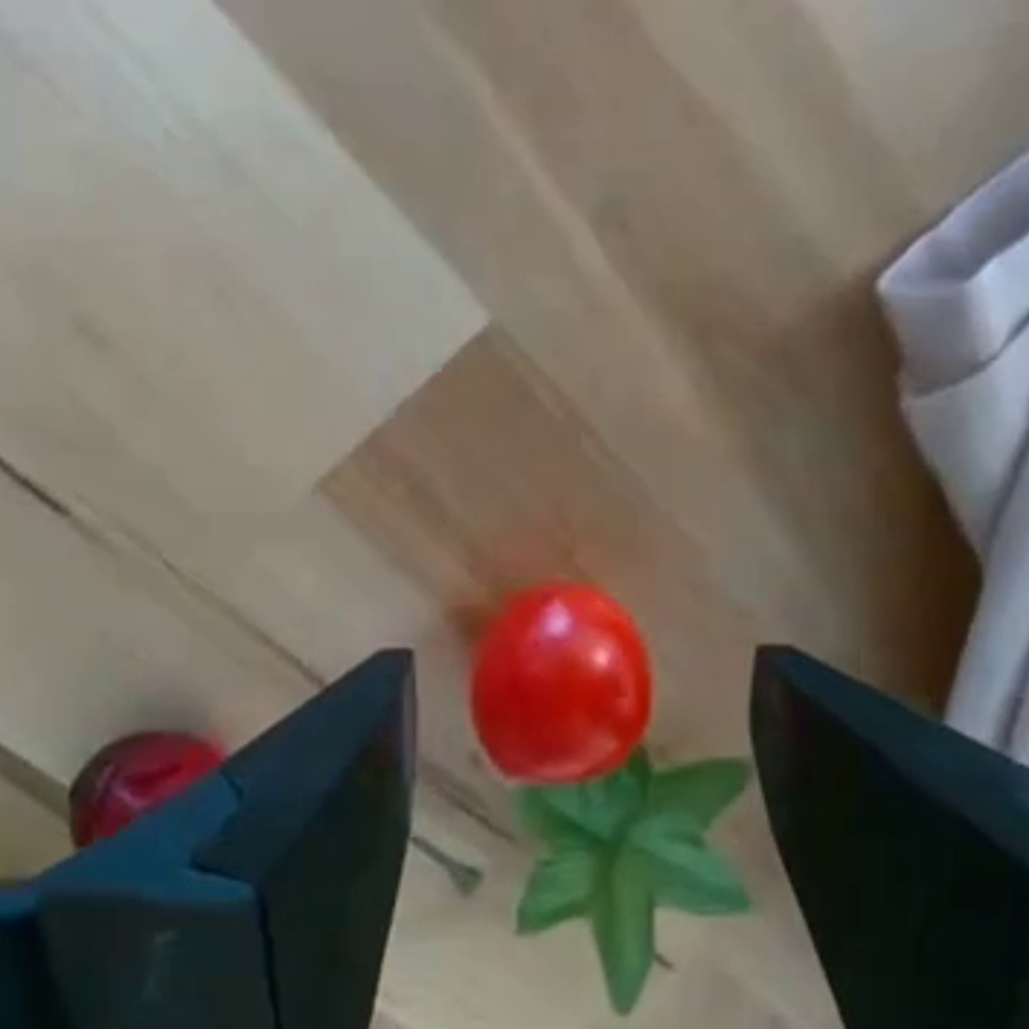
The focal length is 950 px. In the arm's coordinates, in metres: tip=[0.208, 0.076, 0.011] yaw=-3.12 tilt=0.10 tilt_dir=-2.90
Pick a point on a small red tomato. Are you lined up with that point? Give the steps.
Small red tomato: at (559, 667)
Where the gripper would land: (577, 632)
Gap right in the image ≈ -0.002 m
Gap up in the image ≈ -0.004 m
Image right, in the arm's axes = (cos(yaw), sin(yaw)) = (cos(-3.12), sin(-3.12)) = (-1.000, -0.022)
Image up, in the arm's axes = (-sin(yaw), cos(yaw)) = (0.022, -1.000)
Move = gap right · image right + gap up · image up = -0.002 · (-1.000, -0.022) + (-0.004) · (0.022, -1.000) = (0.002, 0.004) m
Target = tip + move = (0.208, 0.076) + (0.002, 0.004) = (0.210, 0.080) m
Distance to move = √(0.002² + 0.004²) = 0.004 m
Lined up (within 0.02 m)? 0.004 < 0.02, so yes
